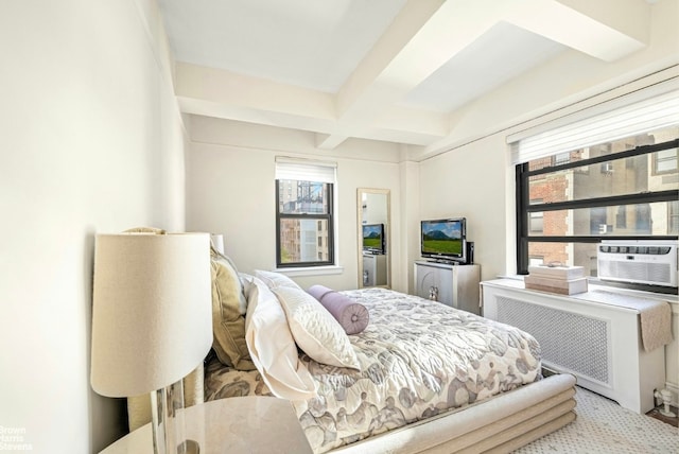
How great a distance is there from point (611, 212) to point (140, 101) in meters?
3.46

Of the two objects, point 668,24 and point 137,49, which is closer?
point 137,49

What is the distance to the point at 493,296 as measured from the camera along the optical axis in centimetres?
282

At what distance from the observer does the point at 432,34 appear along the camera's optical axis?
1.69 metres

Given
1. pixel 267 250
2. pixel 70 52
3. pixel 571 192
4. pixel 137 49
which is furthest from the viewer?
pixel 267 250

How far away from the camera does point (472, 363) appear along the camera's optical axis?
4.99ft

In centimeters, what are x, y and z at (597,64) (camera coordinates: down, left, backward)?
(-125, -199, -216)

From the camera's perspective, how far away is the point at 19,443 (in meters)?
0.50

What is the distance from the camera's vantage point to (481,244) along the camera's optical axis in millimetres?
3361

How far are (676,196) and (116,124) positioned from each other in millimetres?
3365

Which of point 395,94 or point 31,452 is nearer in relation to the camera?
point 31,452

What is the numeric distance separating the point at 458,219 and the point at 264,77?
2671 mm

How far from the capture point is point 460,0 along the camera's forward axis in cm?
143

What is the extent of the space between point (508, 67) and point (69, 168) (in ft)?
10.3

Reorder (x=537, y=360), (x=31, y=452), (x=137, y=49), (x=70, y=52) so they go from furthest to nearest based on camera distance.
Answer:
(x=537, y=360) > (x=137, y=49) > (x=70, y=52) > (x=31, y=452)

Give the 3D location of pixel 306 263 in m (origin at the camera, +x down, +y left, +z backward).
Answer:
(0.51, 0.47, -3.95)

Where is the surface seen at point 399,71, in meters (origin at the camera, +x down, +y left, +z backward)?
(-1.15, -0.44, -2.07)

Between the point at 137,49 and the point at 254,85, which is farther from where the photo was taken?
the point at 254,85

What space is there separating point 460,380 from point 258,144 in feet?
10.7

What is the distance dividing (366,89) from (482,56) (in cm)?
102

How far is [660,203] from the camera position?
2.11 metres

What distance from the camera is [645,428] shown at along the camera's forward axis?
173 cm

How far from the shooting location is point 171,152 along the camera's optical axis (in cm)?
206
